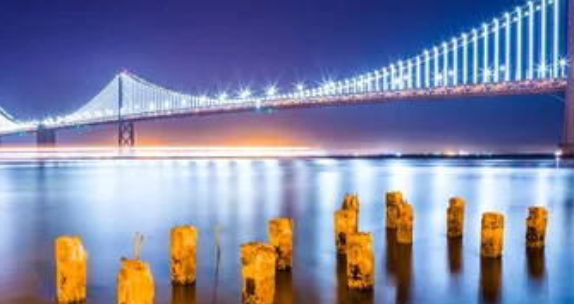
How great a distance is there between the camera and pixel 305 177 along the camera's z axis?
30500mm

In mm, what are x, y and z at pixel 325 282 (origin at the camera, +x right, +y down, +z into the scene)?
(410, 1418, 7812)

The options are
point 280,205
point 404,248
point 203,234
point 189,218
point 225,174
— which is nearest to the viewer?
point 404,248

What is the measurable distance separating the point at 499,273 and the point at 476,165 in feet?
130

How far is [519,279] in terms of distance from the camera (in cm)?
815

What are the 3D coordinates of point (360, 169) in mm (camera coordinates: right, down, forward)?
(4250, 987, 41917)

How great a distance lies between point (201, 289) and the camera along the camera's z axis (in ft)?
23.9

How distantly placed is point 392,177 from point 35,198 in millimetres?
16142

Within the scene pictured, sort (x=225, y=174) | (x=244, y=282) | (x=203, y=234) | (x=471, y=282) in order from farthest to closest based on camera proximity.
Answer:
(x=225, y=174) > (x=203, y=234) > (x=471, y=282) > (x=244, y=282)

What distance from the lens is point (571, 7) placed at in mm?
56308

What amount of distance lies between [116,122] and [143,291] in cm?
6256

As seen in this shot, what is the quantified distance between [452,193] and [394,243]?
1121cm

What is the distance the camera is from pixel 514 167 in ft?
141

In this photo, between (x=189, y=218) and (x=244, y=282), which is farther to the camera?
(x=189, y=218)

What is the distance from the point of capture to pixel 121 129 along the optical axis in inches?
2659

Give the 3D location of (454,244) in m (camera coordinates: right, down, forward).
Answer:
(2.39, 1.32, 10.44)

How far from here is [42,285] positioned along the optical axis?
761cm

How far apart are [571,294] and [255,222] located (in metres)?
6.79

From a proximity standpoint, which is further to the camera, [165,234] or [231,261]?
[165,234]

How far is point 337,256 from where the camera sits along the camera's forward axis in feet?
29.9

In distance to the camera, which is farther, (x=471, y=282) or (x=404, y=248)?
(x=404, y=248)

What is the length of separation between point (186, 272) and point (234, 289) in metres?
0.53

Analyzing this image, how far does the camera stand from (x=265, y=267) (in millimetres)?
6026
